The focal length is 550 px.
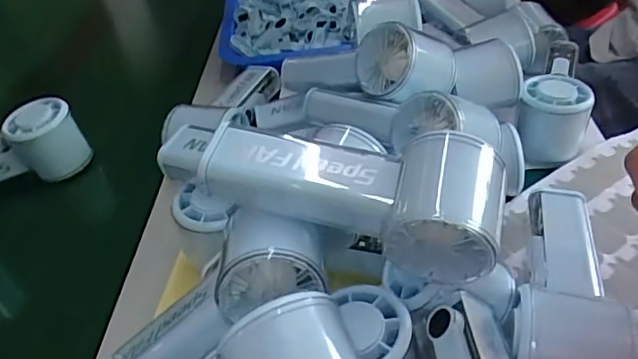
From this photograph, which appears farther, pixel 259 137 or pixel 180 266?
pixel 180 266

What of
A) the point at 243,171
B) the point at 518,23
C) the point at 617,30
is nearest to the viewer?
the point at 243,171

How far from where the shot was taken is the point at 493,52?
1.388ft

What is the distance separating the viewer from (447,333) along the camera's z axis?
0.898 ft

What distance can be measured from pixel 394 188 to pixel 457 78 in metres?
0.176

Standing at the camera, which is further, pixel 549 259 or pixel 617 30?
pixel 617 30

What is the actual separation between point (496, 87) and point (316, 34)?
25.2 centimetres

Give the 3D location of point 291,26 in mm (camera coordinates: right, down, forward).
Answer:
(-32, -181, 640)

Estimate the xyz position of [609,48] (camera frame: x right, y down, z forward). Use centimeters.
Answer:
(41.7, -18.7, 75.2)

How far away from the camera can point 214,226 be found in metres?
0.363

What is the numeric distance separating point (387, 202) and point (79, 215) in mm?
393

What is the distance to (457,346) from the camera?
0.876ft

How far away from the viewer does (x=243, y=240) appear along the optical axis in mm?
290

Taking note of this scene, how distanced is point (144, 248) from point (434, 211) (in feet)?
1.422

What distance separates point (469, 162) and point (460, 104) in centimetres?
11.0

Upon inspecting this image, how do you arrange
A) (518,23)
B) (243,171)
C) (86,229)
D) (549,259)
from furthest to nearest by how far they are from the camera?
(86,229), (518,23), (549,259), (243,171)

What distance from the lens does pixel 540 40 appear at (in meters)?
0.513

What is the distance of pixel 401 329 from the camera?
0.281 metres

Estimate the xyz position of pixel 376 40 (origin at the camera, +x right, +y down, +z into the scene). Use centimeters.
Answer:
(4.2, -10.2, 39.3)

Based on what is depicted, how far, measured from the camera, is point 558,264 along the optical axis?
1.067ft

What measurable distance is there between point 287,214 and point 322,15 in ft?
1.326

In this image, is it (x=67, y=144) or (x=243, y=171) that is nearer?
(x=243, y=171)

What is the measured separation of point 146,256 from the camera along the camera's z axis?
604 millimetres
